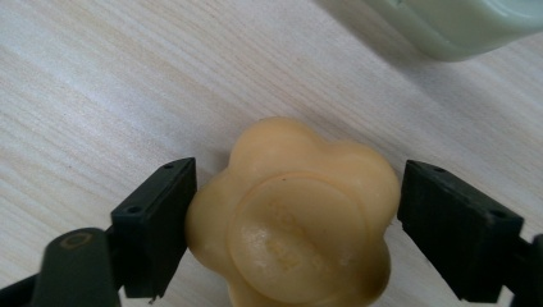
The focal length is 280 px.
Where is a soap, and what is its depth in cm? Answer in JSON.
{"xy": [288, 215], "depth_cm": 7.3}
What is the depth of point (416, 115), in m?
0.104
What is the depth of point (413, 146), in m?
0.106
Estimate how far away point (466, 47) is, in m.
0.086
